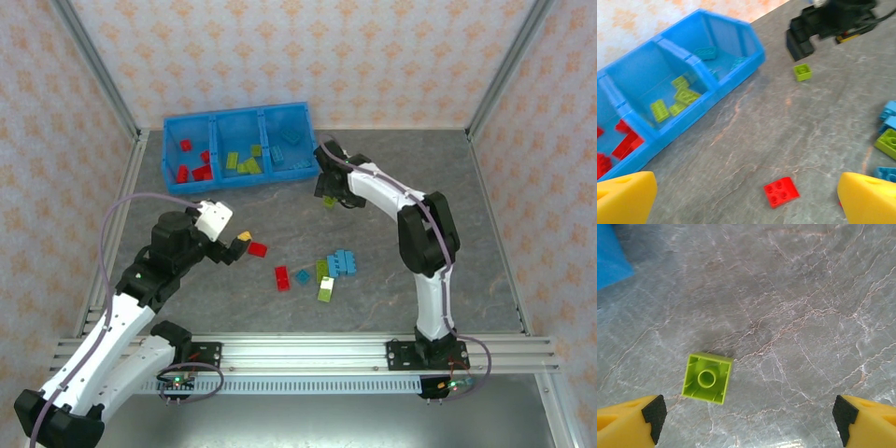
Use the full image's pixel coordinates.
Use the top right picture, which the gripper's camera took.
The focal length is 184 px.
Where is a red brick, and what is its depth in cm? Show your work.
Position in the image: (781, 191)
Edges: (767, 198), (794, 185)
Size in pixels = √((794 - 767)² + (198 - 185)²) = 30 px
Actual size ≈ 4.7 cm
Depth = focal length · actual size / size in pixels = 184 · 4.7 / 30 = 28.8 cm
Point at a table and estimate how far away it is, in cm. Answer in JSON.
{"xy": [751, 126], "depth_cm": 37.7}
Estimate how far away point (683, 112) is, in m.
0.363
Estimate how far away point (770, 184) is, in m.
0.290
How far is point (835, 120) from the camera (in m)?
0.344
